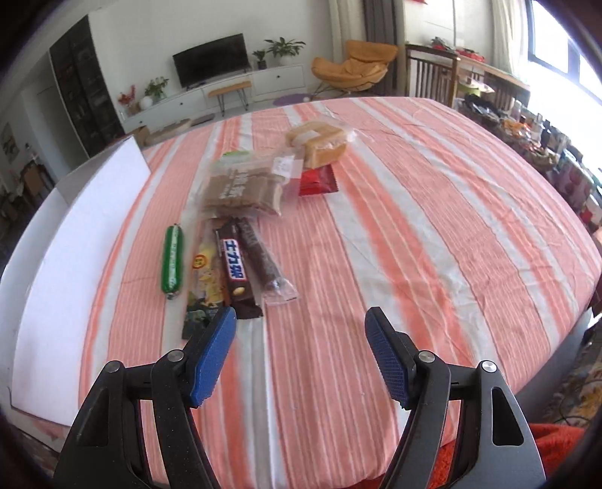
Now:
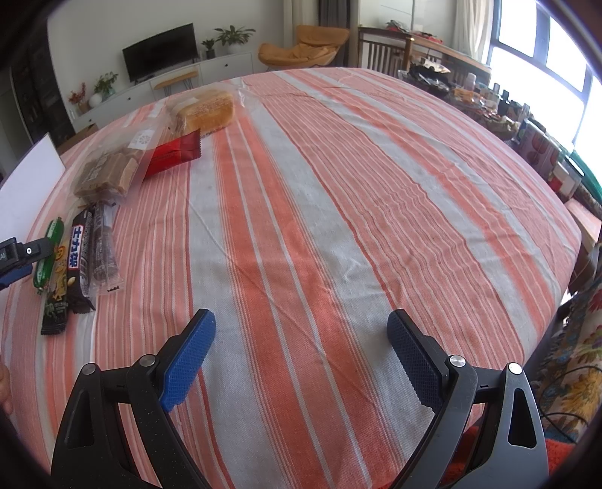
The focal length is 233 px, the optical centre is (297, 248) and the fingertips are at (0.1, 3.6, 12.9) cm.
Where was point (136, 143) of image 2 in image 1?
[278, 169]
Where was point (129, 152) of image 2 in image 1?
[273, 177]
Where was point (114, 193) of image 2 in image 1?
[262, 213]
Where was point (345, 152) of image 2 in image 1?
[442, 199]
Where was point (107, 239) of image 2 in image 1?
[270, 255]
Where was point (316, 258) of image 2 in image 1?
[439, 279]
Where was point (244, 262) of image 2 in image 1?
[398, 281]
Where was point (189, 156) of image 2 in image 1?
[327, 189]
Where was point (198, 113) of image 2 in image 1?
[324, 148]
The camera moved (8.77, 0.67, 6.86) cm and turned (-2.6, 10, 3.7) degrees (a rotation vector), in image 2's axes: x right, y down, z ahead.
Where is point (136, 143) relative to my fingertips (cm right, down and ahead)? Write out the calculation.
Same point in image 1: (278, 169)
Lens distortion: too large to triangulate
Depth ≈ 16.6 cm
Right of the camera ≈ -15.5 cm
Down from the camera ≈ -10.2 cm
From the fingertips = (right, down, depth) − fingertips = (-15.5, -10.2, 16.6) − (0.1, 3.6, 12.9) = (-15.6, -13.8, 3.7) cm
Between the fingers? no
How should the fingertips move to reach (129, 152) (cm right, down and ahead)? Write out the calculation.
Same point in image 1: (273, 177)
Lens distortion: too large to triangulate
Depth ≈ 16.0 cm
Right of the camera ≈ -15.6 cm
Down from the camera ≈ -8.9 cm
From the fingertips = (right, down, depth) − fingertips = (-15.6, -8.9, 16.0) − (0.1, 3.6, 12.9) = (-15.7, -12.5, 3.1) cm
Between the fingers? no
